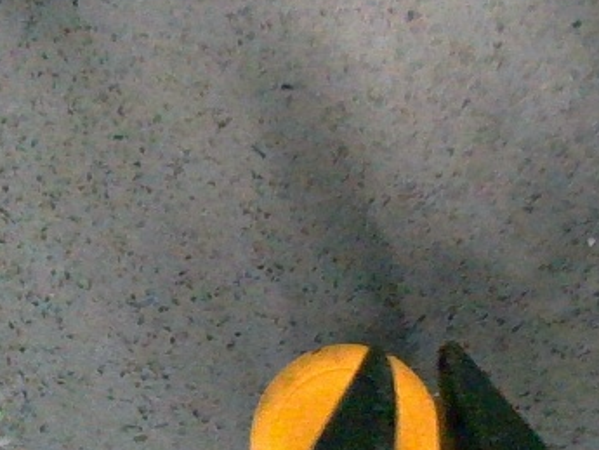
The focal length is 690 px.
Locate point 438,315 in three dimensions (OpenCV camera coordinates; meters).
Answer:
(0.041, 0.026, 0.201)

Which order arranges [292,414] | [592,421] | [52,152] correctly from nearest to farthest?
[292,414] → [592,421] → [52,152]

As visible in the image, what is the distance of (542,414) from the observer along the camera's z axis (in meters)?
0.191

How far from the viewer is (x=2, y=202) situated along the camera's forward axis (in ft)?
0.757

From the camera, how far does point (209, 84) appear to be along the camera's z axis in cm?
23.1

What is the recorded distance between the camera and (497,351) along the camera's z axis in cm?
19.6

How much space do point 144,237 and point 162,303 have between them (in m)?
0.022

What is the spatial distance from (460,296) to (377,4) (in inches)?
4.00

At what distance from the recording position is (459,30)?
0.222 m

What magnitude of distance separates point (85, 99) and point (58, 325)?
2.93 inches

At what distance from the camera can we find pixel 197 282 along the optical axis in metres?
0.215

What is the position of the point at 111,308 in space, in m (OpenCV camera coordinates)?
(-0.057, 0.025, 0.217)

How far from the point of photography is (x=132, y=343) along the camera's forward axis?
0.702ft

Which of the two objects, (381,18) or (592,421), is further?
(381,18)

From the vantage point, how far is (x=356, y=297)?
207 mm

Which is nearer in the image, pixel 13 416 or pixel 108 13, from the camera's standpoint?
pixel 13 416

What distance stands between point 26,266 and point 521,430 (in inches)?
7.25

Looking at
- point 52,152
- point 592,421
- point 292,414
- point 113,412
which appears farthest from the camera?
point 52,152

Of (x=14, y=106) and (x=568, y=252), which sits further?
(x=14, y=106)

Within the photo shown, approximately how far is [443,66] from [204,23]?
82mm

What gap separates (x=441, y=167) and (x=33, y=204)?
0.429 feet

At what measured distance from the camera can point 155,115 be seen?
0.757ft

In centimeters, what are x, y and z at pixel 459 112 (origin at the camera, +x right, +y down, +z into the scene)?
(5.1, -3.6, 21.5)
